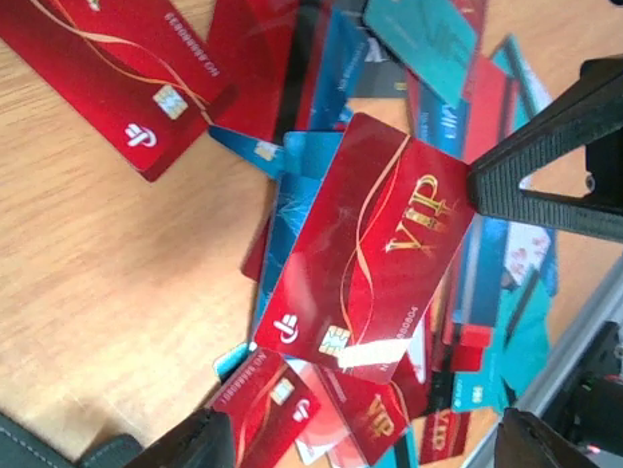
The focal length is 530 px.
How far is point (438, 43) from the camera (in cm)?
29.8
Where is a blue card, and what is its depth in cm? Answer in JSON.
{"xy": [410, 14], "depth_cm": 28.0}
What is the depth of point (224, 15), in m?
0.207
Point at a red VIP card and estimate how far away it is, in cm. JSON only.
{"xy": [386, 223], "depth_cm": 17.3}
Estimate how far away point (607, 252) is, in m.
0.530
